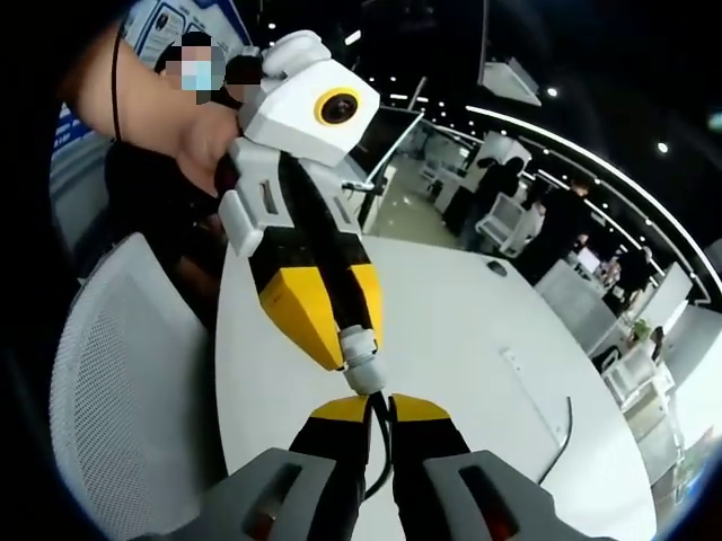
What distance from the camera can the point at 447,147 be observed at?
462.0cm

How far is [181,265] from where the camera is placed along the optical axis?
0.524 meters

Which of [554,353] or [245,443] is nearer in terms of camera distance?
[245,443]

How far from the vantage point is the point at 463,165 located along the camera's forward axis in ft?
15.121

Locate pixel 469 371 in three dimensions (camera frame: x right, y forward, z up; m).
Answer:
(0.192, 0.418, -0.178)

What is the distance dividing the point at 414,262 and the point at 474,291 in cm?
20.8

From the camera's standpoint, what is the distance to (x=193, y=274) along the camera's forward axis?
21.07 inches

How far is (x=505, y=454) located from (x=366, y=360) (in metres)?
0.396

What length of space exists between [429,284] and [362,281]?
51.6 centimetres

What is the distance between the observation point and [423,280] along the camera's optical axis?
24.37 inches

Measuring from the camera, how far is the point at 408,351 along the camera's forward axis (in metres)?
0.411

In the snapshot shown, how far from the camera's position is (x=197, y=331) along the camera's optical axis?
0.973 feet

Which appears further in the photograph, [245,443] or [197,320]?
[197,320]

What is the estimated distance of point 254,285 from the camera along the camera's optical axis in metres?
0.392

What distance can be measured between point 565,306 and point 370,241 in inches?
36.90

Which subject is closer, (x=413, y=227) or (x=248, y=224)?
(x=248, y=224)

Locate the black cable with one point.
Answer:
(387, 452)

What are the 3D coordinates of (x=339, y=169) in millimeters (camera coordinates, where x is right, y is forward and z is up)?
(-94, 624, 317)
